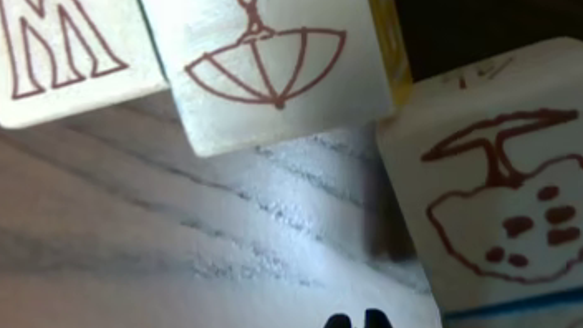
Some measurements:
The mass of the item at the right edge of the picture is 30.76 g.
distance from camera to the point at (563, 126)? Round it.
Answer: 7 cm
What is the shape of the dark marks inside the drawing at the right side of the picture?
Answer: Irregular rounded spots
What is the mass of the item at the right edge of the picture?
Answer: The mass of the item at the right edge is 30.76 g.
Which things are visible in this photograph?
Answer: Three pale blocks with reddish-brown drawings, a greyish wood-grain surface and two black gripper tips are visible.
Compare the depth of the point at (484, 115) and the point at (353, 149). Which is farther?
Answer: The point at (353, 149)
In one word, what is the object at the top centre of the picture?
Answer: Block
